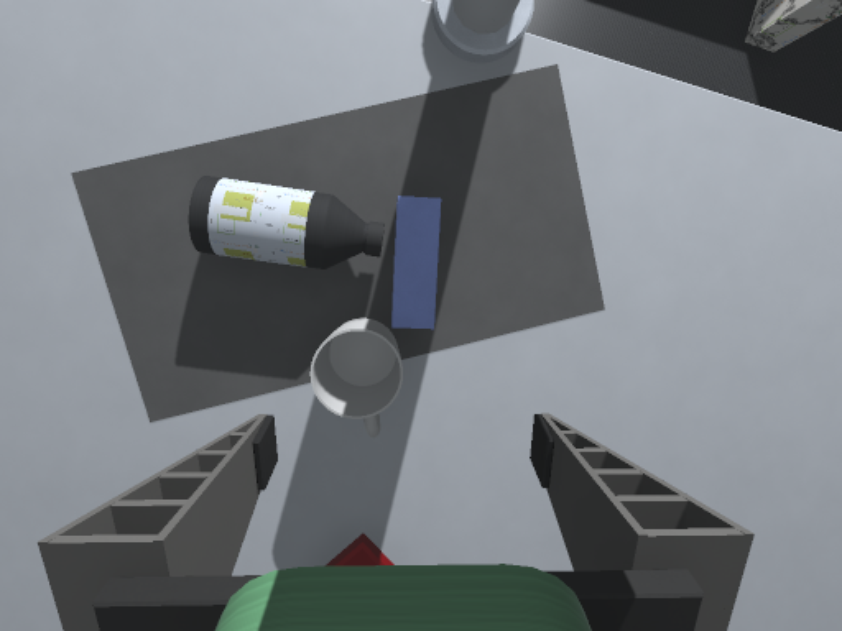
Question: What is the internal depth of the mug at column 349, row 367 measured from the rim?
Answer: 8.7 centimetres

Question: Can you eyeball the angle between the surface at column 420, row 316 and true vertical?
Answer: 90 deg

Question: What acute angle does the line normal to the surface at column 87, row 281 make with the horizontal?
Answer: 90 deg

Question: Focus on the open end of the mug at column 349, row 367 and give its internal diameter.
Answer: 6.8 centimetres

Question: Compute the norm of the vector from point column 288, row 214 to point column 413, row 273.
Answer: 11.1 centimetres

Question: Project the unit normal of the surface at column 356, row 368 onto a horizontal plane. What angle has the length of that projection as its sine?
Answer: 0 deg

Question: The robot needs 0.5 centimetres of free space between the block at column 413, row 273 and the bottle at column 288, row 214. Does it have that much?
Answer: yes

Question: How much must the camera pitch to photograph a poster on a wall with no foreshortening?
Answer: 83 deg

